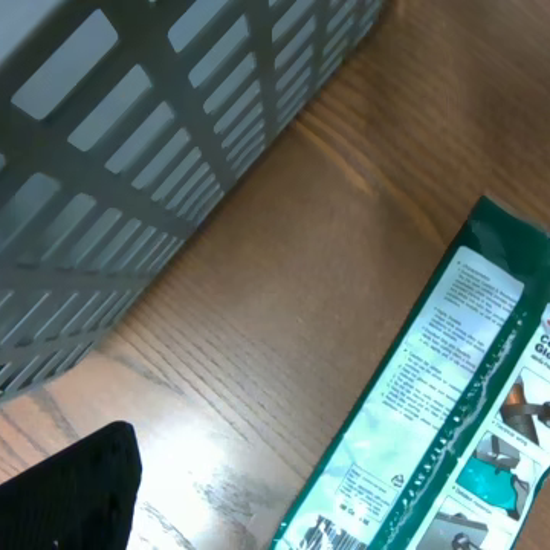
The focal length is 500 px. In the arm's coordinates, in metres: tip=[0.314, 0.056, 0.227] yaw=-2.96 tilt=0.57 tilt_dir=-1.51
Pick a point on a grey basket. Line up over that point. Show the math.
Grey basket: pixel (31, 205)
Where the gripper would land: (318, 366)
Offset right in the image ~ -0.078 m
Offset up in the image ~ 0.054 m
Image right, in the arm's axes = (cos(yaw), sin(yaw)) = (cos(-2.96), sin(-2.96)) = (-0.984, -0.181)
Image up, in the arm's axes = (-sin(yaw), cos(yaw)) = (0.181, -0.984)
Move = offset right * image right + offset up * image up = -0.078 * (-0.984, -0.181) + 0.054 * (0.181, -0.984) = (0.087, -0.039) m
New position = tip + move = (0.314, 0.056) + (0.087, -0.039) = (0.401, 0.017) m
Length of the move = sqrt(0.087**2 + (-0.039)**2) = 0.095 m
Lined up to begin with (within 0.02 m)? 0.095 >= 0.02, so no
